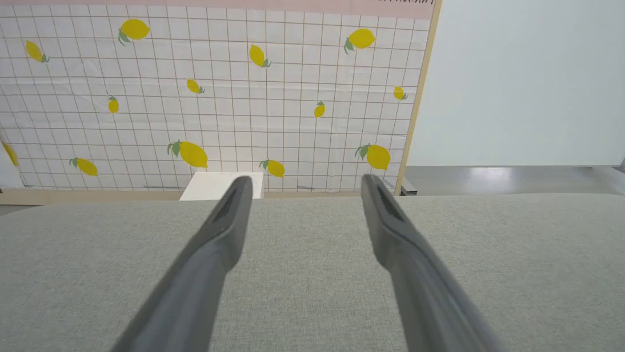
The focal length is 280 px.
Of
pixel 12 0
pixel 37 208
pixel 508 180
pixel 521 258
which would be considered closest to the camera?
pixel 521 258

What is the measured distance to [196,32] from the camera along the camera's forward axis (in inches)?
26.83

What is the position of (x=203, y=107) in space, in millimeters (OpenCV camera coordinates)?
(-316, -198, 779)

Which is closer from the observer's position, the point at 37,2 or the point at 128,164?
the point at 37,2

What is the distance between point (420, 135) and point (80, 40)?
44.09 inches

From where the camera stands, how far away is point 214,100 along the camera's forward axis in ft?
2.535

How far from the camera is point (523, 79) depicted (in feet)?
3.422

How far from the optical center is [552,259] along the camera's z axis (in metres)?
0.319

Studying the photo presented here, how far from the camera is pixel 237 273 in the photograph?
271 mm

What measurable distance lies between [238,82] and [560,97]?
1220 mm

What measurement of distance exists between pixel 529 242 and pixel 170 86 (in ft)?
2.718

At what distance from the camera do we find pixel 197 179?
2.775 feet

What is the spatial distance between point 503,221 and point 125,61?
886 millimetres

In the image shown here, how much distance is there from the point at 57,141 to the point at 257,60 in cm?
65.4

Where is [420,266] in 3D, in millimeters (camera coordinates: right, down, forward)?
(29, 25, 80)

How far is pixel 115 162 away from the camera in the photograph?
828 millimetres

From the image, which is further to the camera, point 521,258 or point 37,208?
point 37,208

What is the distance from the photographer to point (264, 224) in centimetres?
34.4

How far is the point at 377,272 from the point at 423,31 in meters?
0.714

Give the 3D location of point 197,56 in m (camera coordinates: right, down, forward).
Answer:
(-0.305, -0.319, 0.709)

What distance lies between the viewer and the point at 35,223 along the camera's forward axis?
32.8cm

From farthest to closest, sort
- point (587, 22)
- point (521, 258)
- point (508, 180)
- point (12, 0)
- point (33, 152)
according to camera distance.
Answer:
point (508, 180) > point (587, 22) > point (33, 152) > point (12, 0) > point (521, 258)

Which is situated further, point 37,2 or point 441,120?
point 441,120
